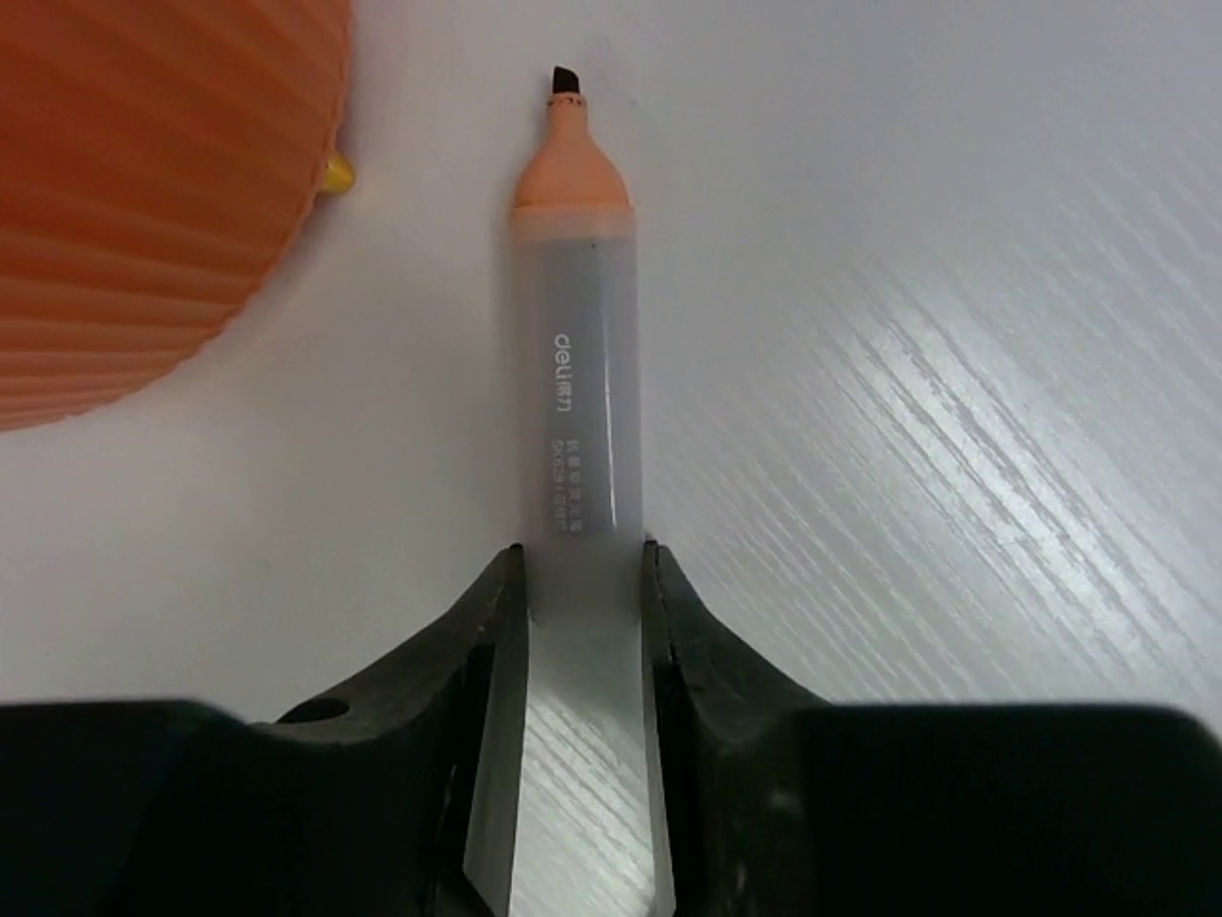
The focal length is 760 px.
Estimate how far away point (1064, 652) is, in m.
0.145
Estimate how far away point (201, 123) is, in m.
0.089
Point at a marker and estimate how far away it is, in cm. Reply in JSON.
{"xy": [575, 224], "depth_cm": 13.3}
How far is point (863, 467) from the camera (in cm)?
14.4
